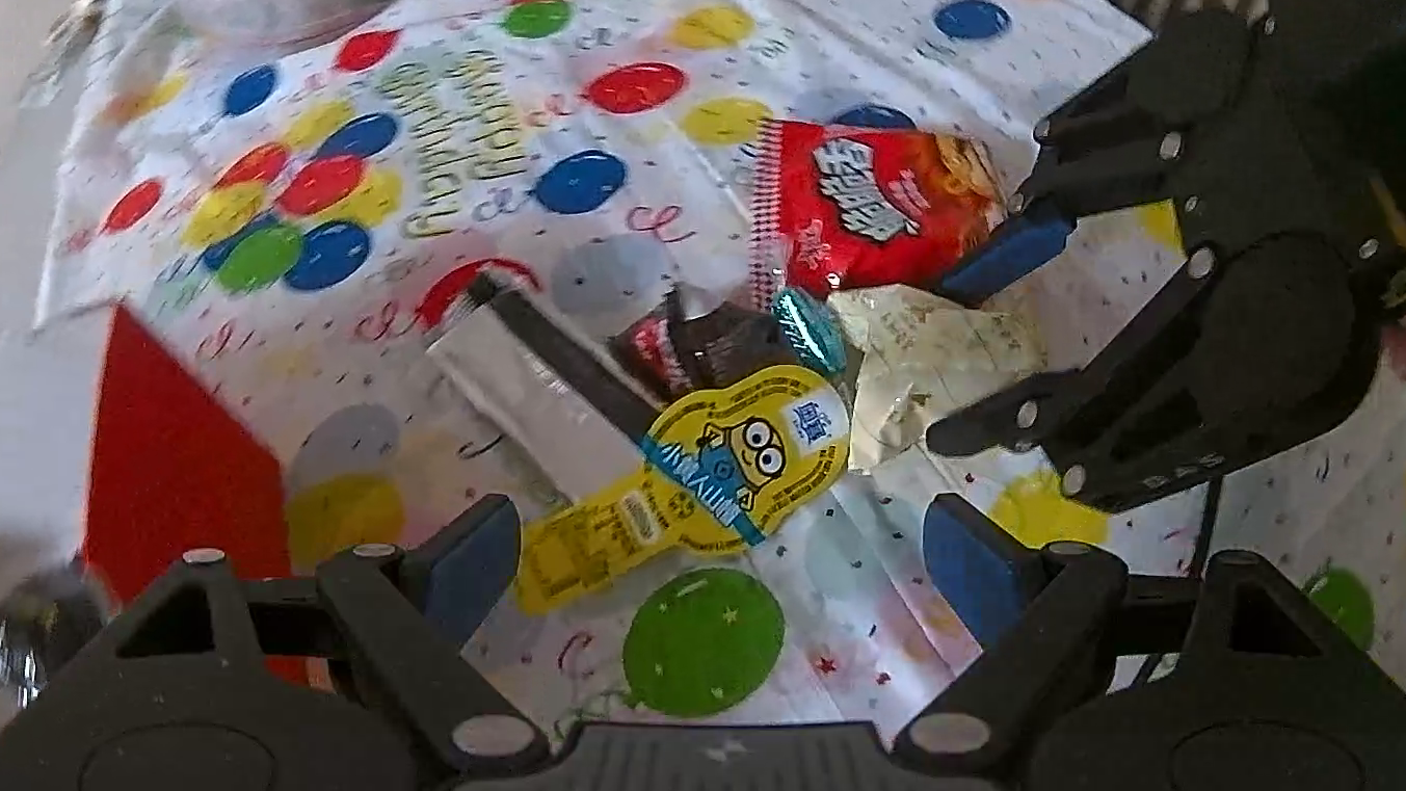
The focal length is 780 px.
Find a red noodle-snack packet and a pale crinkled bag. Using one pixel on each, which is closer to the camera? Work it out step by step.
Red noodle-snack packet: at (877, 209), depth ≈ 28.3 cm
Pale crinkled bag: at (928, 356), depth ≈ 23.6 cm
Depths: 23.6 < 28.3
Closer to the camera: pale crinkled bag
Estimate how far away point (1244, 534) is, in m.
0.226
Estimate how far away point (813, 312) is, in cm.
26.3
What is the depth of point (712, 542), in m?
0.234
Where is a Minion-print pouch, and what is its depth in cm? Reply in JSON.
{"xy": [720, 471], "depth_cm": 23.6}
